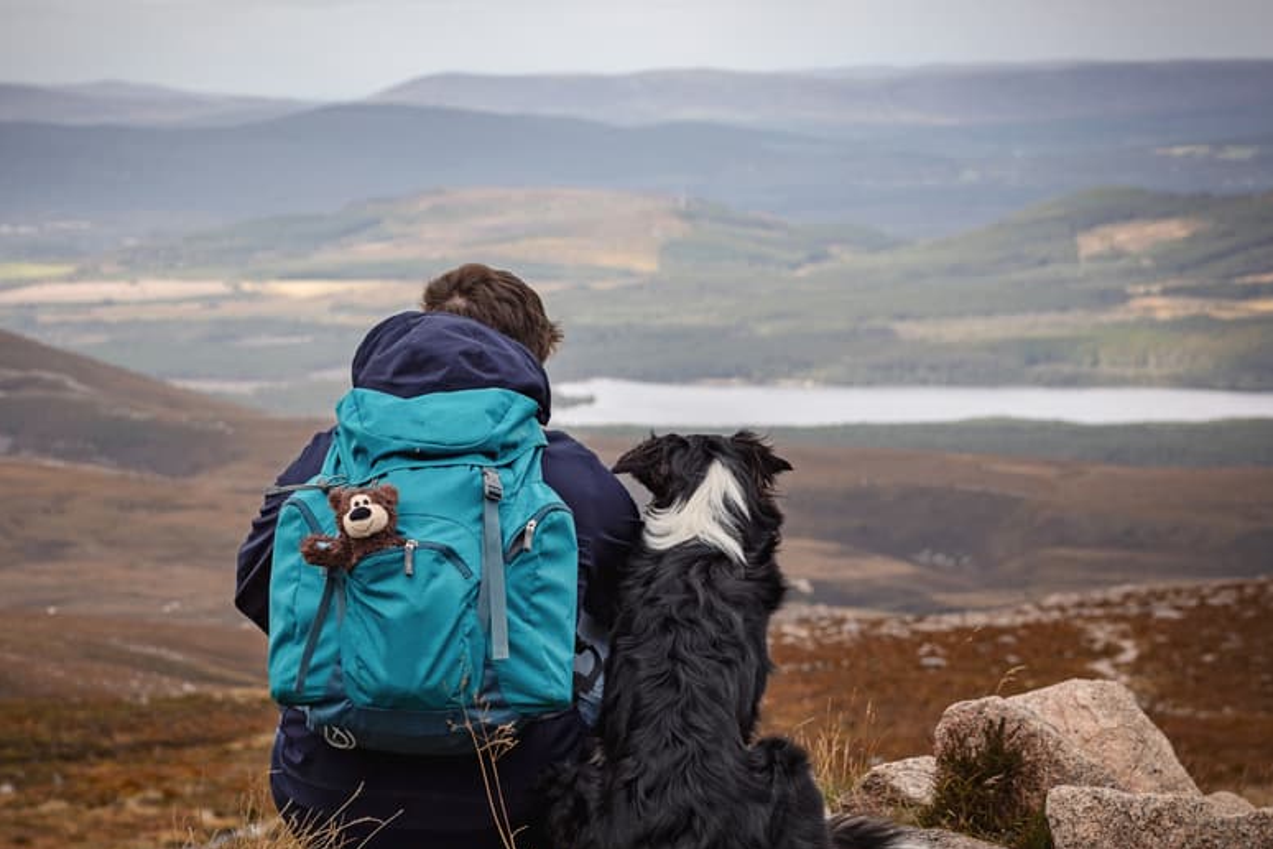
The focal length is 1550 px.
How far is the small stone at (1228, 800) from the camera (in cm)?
593.9
